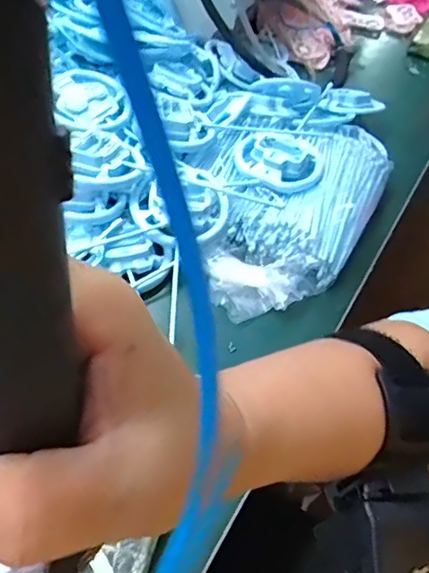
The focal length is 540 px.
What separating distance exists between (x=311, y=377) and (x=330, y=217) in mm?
406

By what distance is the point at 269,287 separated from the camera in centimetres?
53.9

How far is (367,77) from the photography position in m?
1.02

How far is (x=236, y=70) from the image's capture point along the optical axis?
2.455 feet

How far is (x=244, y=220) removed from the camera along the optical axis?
1.957 ft

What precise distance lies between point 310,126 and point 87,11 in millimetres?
335

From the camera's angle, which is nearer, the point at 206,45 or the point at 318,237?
the point at 318,237

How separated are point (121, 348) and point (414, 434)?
0.14 meters

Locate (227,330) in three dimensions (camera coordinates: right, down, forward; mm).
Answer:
(13, 44, 529)

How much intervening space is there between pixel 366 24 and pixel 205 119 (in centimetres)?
56.8

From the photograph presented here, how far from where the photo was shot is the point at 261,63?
2.489 feet

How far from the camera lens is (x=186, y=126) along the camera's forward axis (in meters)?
0.61

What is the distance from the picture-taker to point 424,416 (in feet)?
0.74

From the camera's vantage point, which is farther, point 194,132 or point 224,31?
point 224,31

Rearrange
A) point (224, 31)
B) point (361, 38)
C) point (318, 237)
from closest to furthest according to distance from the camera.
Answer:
point (318, 237), point (224, 31), point (361, 38)

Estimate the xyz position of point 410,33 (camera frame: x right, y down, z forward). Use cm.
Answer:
(37.2, -48.0, 101.7)

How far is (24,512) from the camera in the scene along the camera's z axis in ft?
0.36

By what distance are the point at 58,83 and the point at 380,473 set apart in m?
0.55

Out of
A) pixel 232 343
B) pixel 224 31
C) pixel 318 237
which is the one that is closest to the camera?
pixel 232 343

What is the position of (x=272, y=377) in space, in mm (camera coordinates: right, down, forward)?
(22, 35, 208)

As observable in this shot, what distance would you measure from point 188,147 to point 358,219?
0.699ft

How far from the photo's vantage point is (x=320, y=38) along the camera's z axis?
0.90 meters

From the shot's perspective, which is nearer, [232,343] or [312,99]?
[232,343]
